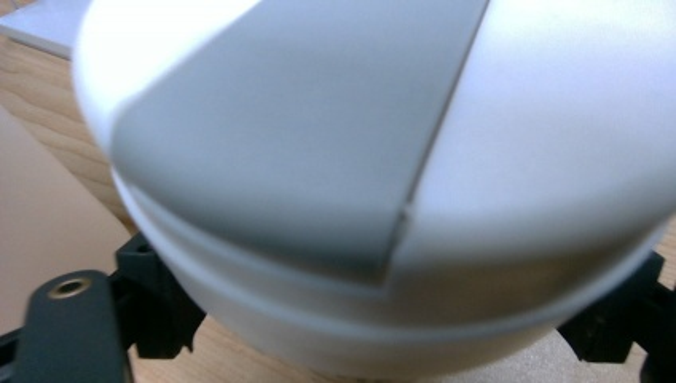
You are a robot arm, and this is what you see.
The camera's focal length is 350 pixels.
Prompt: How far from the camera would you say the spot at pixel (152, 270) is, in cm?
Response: It's roughly 7.0 cm from the lens.

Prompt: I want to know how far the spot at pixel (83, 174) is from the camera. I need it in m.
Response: Somewhere near 0.180 m.

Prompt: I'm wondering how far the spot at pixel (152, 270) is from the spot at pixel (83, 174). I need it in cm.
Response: My estimate is 14.8 cm.

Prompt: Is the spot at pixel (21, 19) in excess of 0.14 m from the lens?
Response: Yes.

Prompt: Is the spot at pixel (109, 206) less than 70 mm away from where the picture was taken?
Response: No.

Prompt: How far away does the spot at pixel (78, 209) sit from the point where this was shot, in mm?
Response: About 113 mm from the camera.

